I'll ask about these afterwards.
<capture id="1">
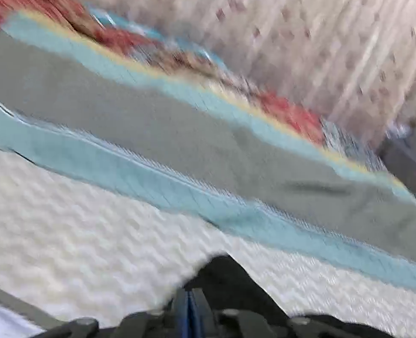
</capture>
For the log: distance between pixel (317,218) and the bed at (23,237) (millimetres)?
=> It comes to 547mm.
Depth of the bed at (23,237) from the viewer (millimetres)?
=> Maybe 323mm.
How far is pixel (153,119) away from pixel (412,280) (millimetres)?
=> 702mm or so.
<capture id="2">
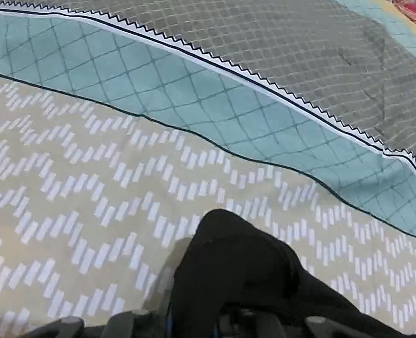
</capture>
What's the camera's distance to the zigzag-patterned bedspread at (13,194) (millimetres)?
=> Close to 169mm.
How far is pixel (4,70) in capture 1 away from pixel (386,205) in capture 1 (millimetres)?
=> I get 957mm.
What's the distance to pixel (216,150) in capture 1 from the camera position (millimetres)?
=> Pixel (216,150) in capture 1 sits about 649mm away.
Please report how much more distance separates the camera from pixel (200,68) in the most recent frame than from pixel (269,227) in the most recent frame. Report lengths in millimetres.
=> About 61mm.
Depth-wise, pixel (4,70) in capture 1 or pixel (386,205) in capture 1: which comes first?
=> Pixel (4,70) in capture 1 is the nearer one.
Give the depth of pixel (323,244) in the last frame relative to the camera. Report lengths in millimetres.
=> Approximately 217mm.
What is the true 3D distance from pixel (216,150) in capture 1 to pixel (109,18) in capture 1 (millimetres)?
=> Just about 770mm.
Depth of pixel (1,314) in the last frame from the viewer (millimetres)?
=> That's 122mm.
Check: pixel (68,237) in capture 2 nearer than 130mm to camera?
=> nope
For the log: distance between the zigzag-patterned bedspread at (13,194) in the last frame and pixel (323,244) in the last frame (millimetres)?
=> I'd say 212mm.
